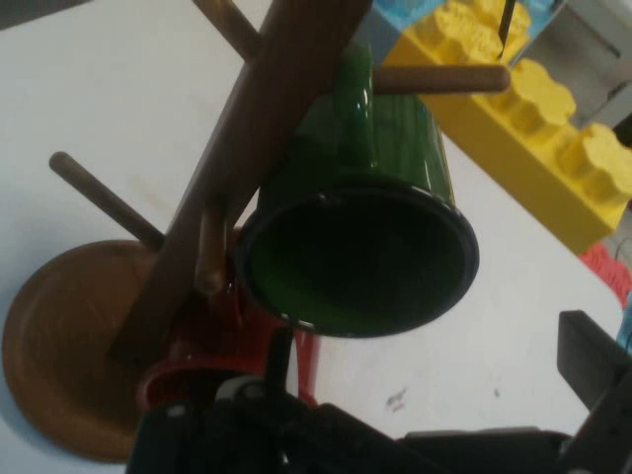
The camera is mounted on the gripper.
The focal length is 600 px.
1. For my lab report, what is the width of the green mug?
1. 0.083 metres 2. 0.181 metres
1
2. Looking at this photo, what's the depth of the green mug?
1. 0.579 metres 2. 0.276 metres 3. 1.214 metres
2
